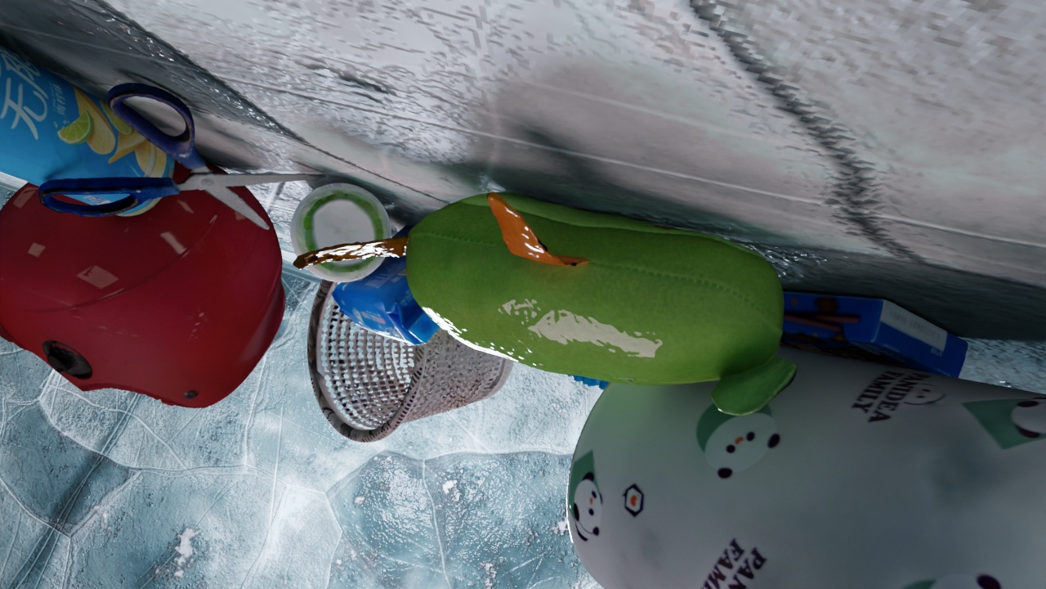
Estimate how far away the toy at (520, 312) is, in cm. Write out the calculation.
Edge pixels: (298, 258), (796, 375)
Physical size ≈ 26.9 cm
Size in pixels = √((796 − 298)² + (375 − 258)²) = 512 px
Focal length ≈ 750 px
Depth = focal length × physical size / size in pixels = 750 × 26.9 / 512 = 39.4 cm
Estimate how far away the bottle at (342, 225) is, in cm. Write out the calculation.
Edge pixels: (290, 232), (393, 232)
Physical size ≈ 8.1 cm
Size in pixels = 393 − 290 = 103 px
Depth = focal length × physical size / size in pixels = 750 × 8.1 / 103 = 59.0 cm
